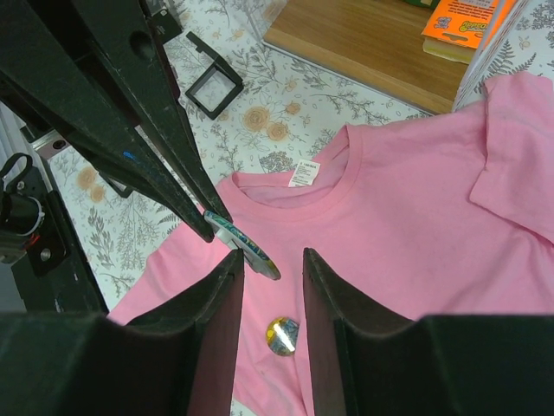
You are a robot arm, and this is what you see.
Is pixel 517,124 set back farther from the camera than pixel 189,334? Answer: yes
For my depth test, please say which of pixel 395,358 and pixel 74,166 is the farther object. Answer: Of pixel 395,358 and pixel 74,166, the one with the larger depth is pixel 74,166.
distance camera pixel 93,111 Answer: The distance from the camera to pixel 93,111 is 119 mm.
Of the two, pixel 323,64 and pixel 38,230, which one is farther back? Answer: Of the pair pixel 323,64 and pixel 38,230, the one farther out is pixel 38,230.
